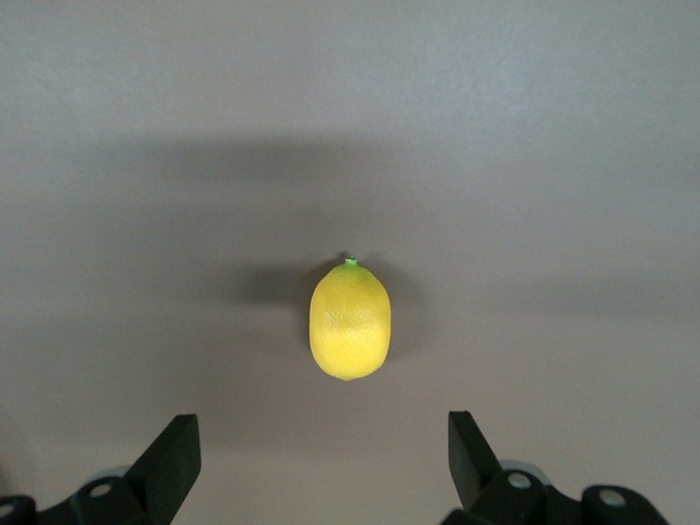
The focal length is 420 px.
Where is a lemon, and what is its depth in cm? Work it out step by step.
Pixel: (350, 321)
Endpoints: (350, 257), (350, 380)
Size in pixels = 380 - 257 = 123 px
Real size ≈ 9.1 cm
Distance from the camera = focal length · real size / size in pixels = 420 · 9.1 / 123 = 31.1 cm
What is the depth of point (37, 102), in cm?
31.1
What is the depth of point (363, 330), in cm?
29.1
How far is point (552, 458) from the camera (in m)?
0.382
